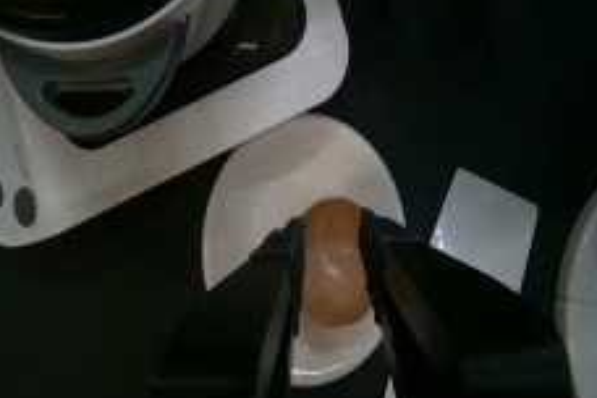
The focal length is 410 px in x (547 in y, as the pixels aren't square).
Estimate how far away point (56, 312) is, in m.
0.258
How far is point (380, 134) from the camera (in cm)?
27.7
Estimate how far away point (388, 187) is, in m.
0.266
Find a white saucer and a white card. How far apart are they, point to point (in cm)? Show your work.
White saucer: pixel (265, 218), depth ≈ 26.5 cm
White card: pixel (483, 226), depth ≈ 27.6 cm
Offset in the image plane ≈ 14.5 cm
Depth offset = 27.6 − 26.5 = 1.1 cm
Distance = √(offset in the image plane² + depth offset²) = √(14.5² + 1.1²) = 14.5 cm
